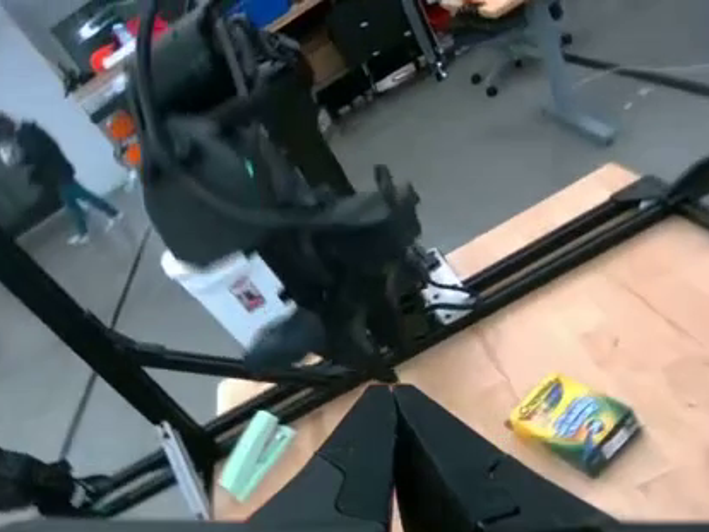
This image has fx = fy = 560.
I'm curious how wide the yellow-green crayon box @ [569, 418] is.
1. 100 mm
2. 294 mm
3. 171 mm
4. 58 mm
1
